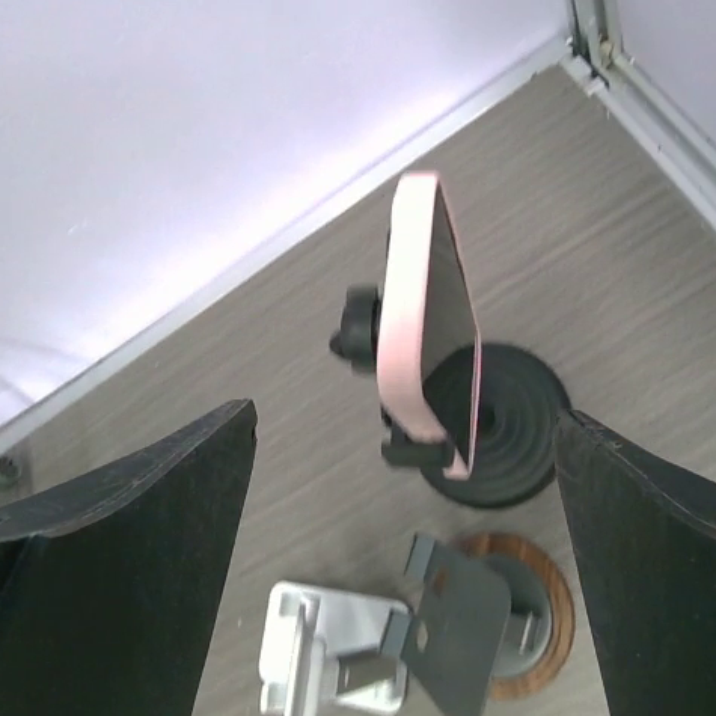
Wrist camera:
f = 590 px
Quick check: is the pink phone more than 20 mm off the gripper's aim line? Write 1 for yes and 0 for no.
0
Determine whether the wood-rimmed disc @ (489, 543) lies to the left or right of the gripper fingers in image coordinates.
Right.
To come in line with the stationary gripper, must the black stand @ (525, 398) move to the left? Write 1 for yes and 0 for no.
1
